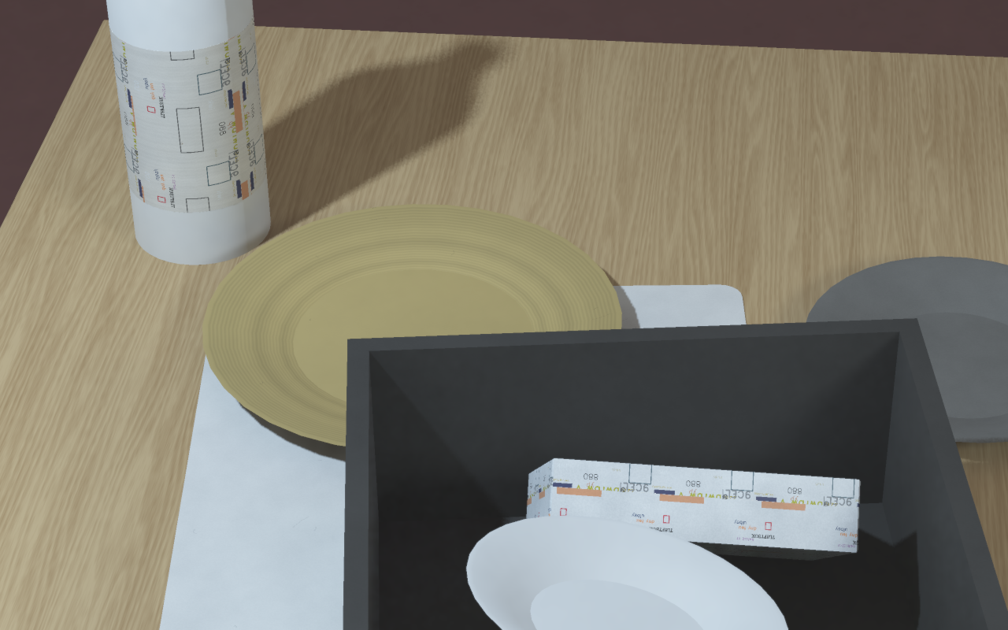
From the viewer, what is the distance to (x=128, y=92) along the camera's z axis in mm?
1479

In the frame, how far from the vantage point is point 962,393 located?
1.412m

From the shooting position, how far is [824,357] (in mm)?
1273

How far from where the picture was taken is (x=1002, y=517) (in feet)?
4.358

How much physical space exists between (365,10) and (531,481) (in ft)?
7.988

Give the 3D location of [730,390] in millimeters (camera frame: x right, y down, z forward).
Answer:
(120, 40, 1283)

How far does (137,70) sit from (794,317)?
0.427 m

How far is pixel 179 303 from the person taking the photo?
1.503 meters

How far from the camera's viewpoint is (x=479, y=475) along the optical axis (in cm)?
131.0

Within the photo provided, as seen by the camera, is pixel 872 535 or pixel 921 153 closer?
pixel 872 535

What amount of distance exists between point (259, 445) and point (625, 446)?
222 millimetres

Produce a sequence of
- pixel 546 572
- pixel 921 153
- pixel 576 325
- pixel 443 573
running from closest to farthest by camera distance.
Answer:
pixel 546 572
pixel 443 573
pixel 576 325
pixel 921 153

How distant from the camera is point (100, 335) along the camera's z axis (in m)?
1.477

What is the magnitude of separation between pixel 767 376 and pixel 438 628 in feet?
0.715

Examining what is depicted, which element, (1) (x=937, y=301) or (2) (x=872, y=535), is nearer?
(2) (x=872, y=535)

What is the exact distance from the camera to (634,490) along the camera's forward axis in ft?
3.928

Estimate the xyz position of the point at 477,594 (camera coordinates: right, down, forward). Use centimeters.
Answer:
(-1.2, 12.7, 109.7)
